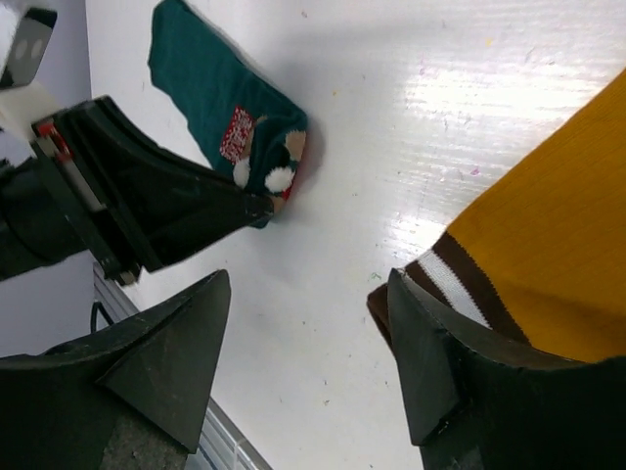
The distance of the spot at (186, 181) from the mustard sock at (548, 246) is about 18.9 centimeters.
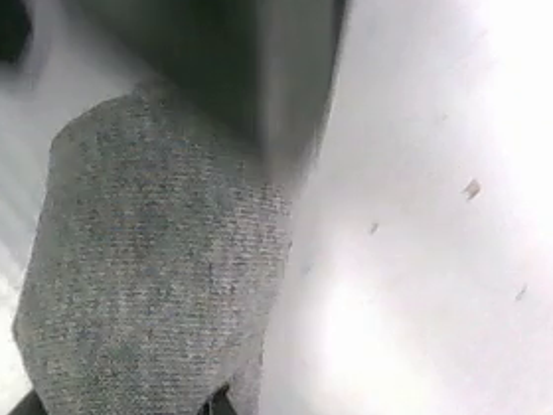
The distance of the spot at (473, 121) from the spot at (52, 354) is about 10.8 centimeters.
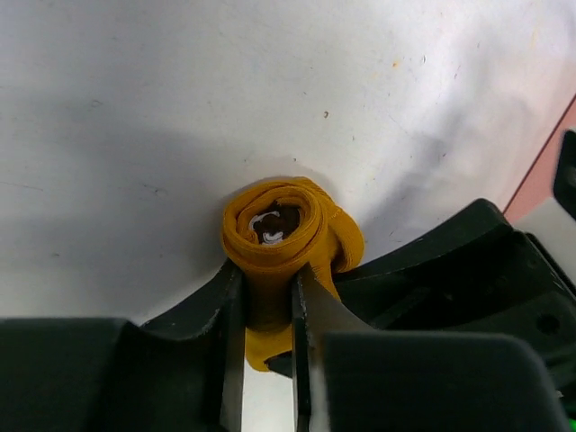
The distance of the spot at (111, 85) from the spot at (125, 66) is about 0.7 centimeters.
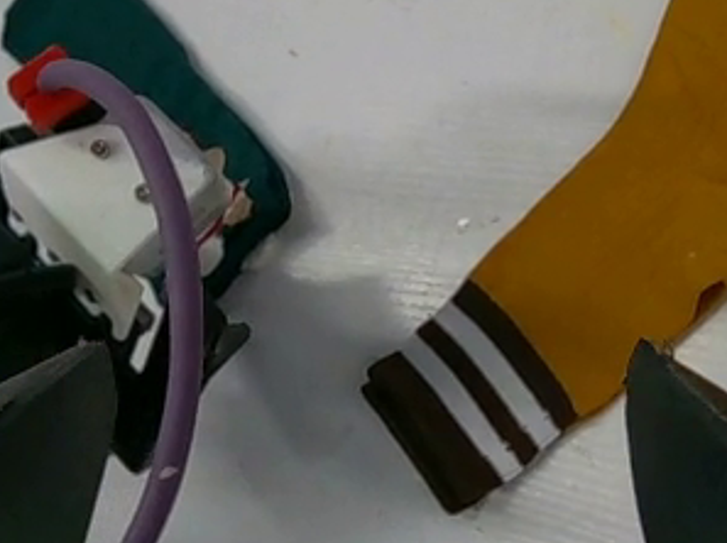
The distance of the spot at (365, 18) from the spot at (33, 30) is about 23.0 centimeters.
